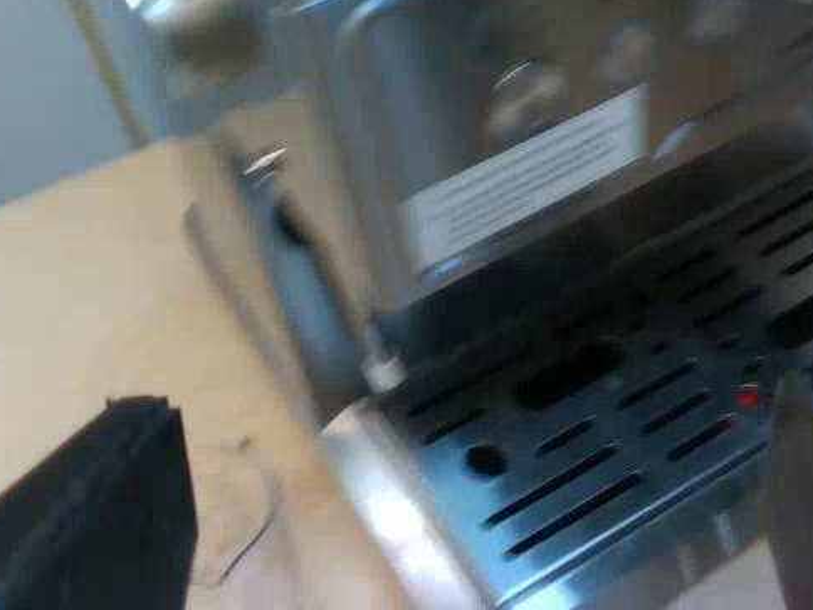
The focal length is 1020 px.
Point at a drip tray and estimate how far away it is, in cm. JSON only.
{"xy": [639, 425], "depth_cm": 42.8}
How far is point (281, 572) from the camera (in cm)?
45.7
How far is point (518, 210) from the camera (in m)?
0.263
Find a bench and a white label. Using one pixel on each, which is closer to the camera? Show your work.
Bench: pixel (32, 293), depth: about 60.4 cm
White label: pixel (529, 182), depth: about 25.9 cm
Depths: 25.9 < 60.4
Closer to the camera: white label
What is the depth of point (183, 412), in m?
0.531
